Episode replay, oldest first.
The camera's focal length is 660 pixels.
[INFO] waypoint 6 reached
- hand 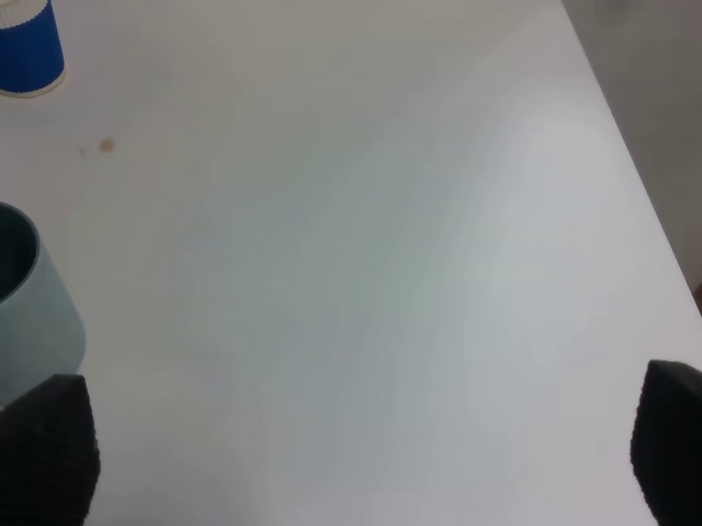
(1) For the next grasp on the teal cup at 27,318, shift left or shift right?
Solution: left
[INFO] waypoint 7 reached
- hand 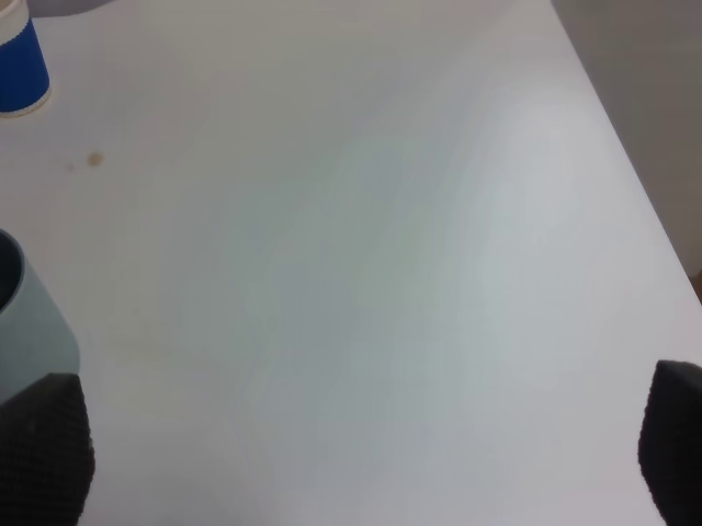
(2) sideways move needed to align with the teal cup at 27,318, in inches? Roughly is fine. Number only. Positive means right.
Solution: -7
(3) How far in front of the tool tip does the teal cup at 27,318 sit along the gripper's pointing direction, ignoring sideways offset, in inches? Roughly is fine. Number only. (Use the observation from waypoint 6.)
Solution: 8
